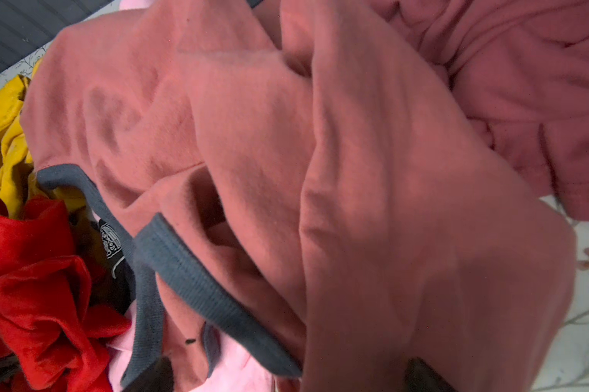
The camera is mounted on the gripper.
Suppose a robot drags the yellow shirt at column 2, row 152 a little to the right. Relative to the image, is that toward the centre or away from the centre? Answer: toward the centre
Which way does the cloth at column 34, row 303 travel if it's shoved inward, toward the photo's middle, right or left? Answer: right
